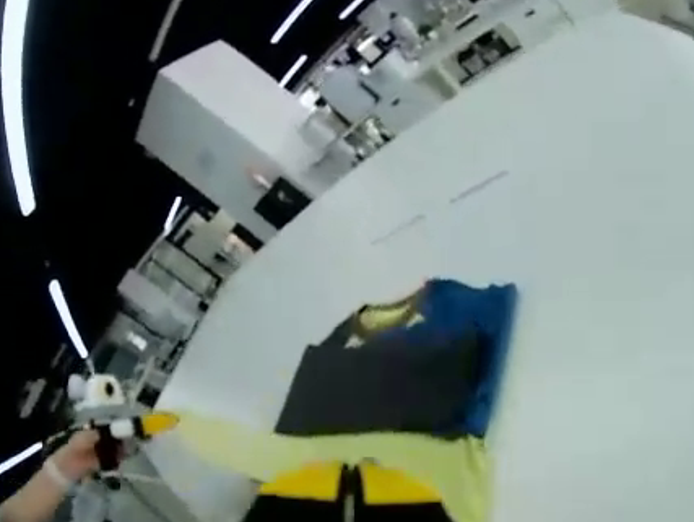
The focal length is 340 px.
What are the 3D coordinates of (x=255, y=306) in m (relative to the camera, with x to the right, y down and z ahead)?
(-0.284, 0.139, 1.031)

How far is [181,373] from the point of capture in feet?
4.571

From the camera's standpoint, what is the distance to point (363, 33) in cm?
553.9

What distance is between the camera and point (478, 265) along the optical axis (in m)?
0.376

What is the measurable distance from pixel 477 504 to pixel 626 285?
0.674 ft

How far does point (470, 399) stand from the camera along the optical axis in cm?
24.7

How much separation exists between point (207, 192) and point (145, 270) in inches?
131.50

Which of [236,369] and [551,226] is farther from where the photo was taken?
[236,369]

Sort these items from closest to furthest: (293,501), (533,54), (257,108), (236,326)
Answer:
(293,501) < (533,54) < (236,326) < (257,108)

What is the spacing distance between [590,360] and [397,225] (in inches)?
17.82

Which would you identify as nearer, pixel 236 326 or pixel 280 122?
pixel 236 326

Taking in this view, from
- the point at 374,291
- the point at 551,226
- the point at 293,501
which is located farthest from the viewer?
the point at 374,291

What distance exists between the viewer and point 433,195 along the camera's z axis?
58.9 cm

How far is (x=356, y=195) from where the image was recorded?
96.9 centimetres

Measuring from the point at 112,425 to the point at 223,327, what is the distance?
903mm

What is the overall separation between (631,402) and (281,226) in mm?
3184

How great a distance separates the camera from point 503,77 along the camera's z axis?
0.750m

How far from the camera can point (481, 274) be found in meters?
0.361

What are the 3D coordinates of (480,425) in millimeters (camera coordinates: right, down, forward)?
(105, 125, 229)

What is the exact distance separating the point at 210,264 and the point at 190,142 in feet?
12.125

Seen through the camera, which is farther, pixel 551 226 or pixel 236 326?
pixel 236 326

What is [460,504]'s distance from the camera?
0.620 ft

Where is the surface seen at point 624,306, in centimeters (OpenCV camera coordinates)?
(21.4, 2.7, 19.7)
